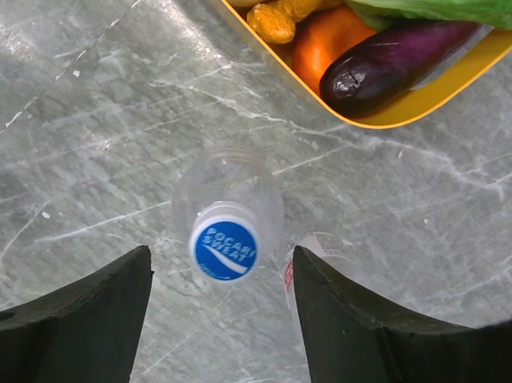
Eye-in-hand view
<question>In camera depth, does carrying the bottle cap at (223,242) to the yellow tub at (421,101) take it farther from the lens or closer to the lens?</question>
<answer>Farther</answer>
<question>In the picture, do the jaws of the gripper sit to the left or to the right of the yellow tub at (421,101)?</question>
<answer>Left</answer>
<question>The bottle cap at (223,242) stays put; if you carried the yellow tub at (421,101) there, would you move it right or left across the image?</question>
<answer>Left</answer>
